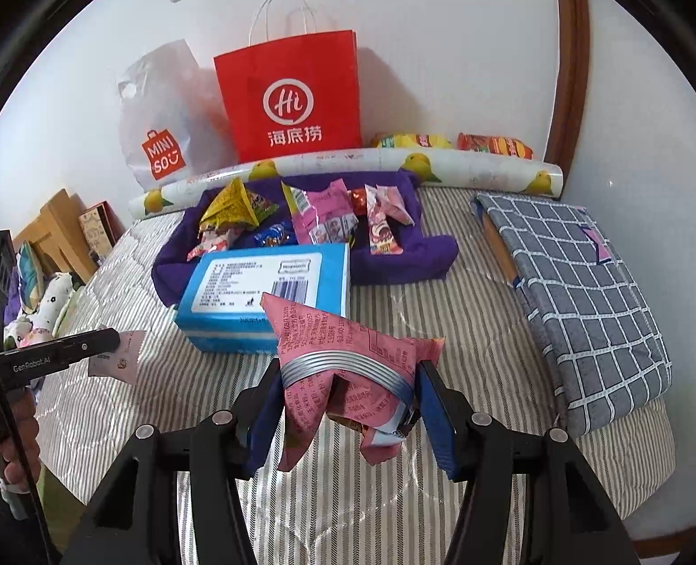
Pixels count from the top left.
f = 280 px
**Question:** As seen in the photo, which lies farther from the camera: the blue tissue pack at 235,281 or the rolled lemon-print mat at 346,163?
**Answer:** the rolled lemon-print mat

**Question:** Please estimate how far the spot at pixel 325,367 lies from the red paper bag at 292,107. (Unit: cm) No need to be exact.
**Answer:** approximately 44 centimetres

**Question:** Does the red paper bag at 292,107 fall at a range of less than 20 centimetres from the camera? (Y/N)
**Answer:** N

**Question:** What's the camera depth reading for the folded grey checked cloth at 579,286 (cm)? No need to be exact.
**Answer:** approximately 24 centimetres

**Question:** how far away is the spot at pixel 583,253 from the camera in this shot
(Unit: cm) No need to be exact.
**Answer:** approximately 27 centimetres

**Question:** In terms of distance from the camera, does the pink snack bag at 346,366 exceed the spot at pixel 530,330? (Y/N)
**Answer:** N

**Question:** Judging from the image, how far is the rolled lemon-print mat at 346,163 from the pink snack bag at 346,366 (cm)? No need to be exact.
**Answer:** approximately 39 centimetres

